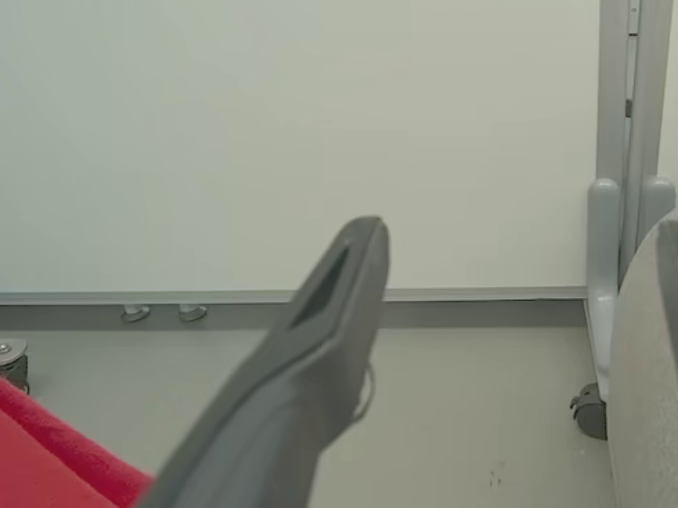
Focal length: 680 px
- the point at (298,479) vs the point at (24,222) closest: point at (298,479)
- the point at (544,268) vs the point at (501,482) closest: point at (501,482)
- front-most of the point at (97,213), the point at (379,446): point at (379,446)
